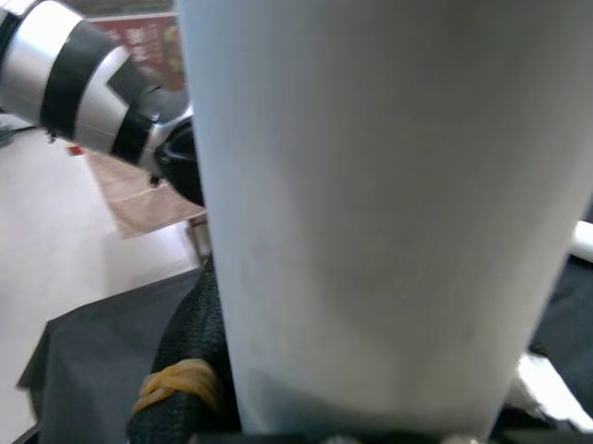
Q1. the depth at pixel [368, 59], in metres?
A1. 0.038 m

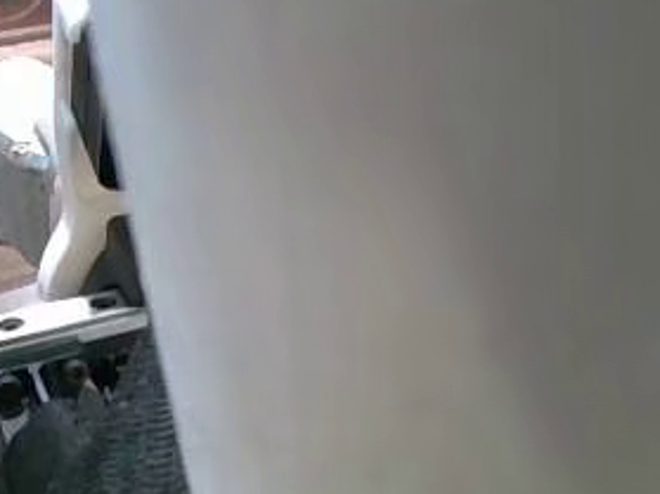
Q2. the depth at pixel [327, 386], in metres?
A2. 0.052 m

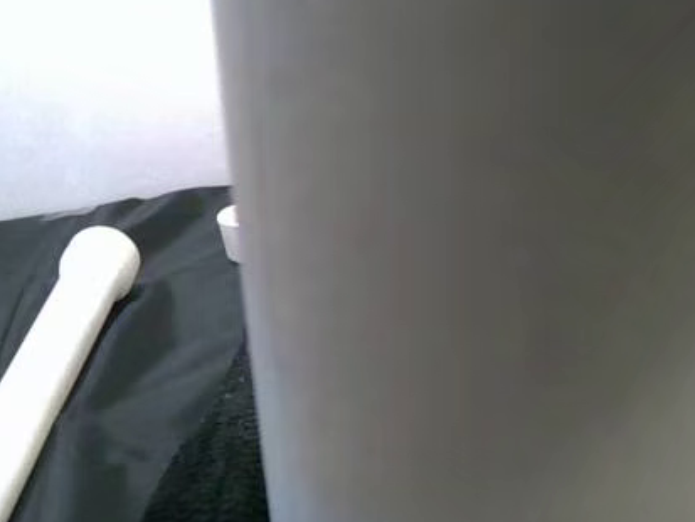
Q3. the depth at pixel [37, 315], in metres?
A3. 0.451 m

